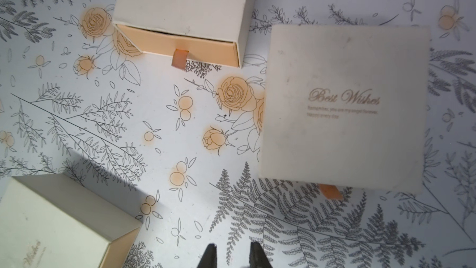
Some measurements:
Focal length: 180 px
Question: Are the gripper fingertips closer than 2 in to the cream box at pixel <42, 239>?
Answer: no

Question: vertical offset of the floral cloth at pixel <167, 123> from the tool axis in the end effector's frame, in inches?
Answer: 1.5 in up

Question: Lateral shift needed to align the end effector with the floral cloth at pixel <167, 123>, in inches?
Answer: 2.2 in to the left

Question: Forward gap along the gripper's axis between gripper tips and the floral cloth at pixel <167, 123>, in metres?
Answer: 0.085 m

